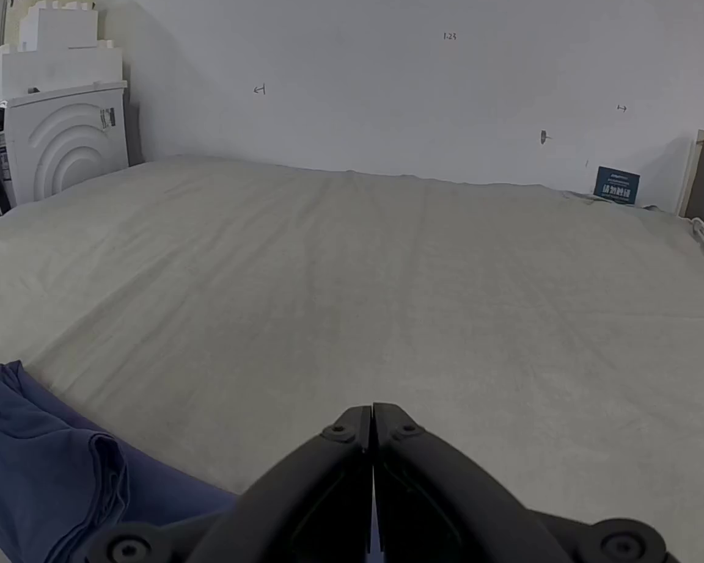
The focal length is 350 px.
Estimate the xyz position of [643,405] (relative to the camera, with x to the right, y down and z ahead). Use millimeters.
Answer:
(284, 131, 250)

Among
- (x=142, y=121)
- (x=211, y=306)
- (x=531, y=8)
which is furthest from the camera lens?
(x=142, y=121)

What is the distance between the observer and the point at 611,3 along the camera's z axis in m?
0.654

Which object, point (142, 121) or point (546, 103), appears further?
point (142, 121)

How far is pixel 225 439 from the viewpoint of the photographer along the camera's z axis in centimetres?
24.6

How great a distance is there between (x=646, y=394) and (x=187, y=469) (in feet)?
1.394

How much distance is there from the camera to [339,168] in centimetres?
116.5

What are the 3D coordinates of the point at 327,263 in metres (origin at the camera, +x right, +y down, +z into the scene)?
(-0.034, -0.025, 0.492)

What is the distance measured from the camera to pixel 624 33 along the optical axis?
2.263 feet

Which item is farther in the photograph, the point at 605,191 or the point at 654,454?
the point at 605,191

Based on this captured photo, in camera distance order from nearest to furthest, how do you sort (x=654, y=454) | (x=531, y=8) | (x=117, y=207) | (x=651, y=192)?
1. (x=654, y=454)
2. (x=117, y=207)
3. (x=531, y=8)
4. (x=651, y=192)

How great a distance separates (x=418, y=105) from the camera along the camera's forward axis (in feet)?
3.303

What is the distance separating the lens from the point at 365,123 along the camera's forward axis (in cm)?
107.4

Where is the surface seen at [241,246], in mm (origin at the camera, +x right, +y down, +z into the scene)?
(-174, -53, 530)

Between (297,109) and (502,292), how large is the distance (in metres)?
0.987

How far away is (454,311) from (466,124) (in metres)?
0.841

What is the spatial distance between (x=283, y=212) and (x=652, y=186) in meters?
1.252

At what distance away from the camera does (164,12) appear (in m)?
1.002

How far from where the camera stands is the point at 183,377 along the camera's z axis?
295 millimetres

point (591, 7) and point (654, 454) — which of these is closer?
point (654, 454)

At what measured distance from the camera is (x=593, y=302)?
0.405 m

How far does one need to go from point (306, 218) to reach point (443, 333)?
0.380 metres

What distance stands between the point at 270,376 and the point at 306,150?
102.0 cm
